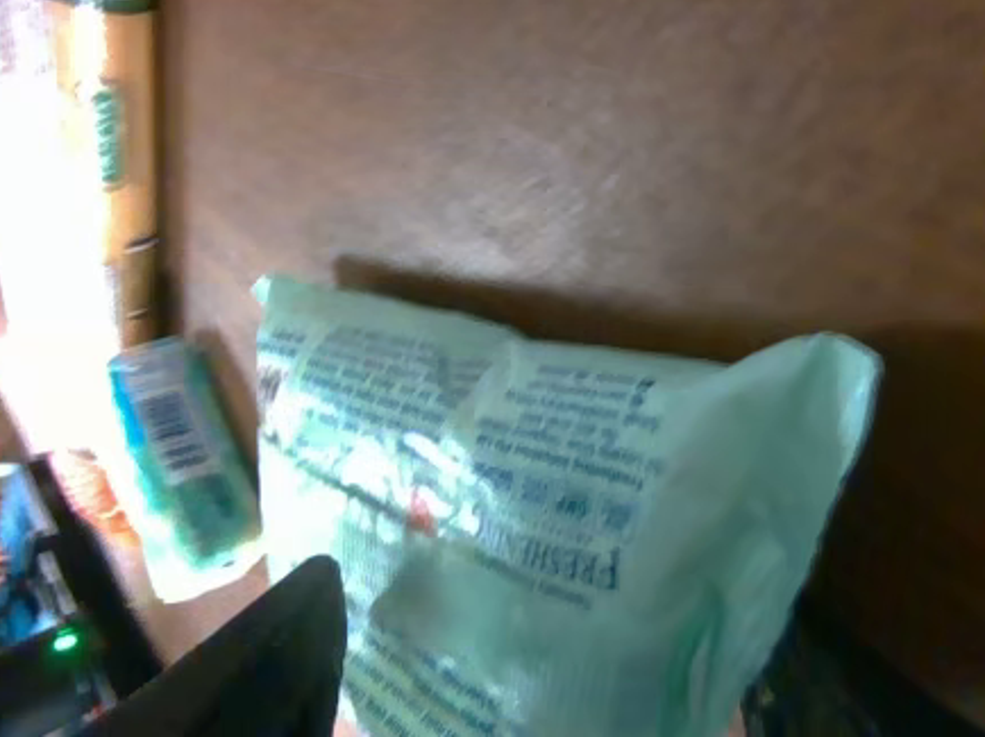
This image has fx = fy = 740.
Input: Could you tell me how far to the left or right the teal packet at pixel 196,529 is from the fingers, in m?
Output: That's 0.102 meters to the left.
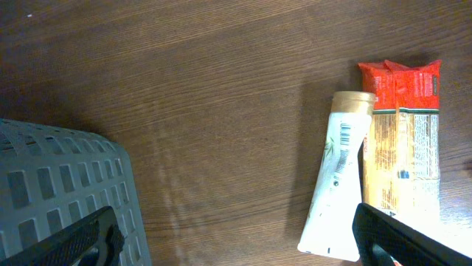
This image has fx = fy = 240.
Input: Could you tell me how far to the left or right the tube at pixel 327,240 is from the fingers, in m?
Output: That's 0.117 meters to the right.
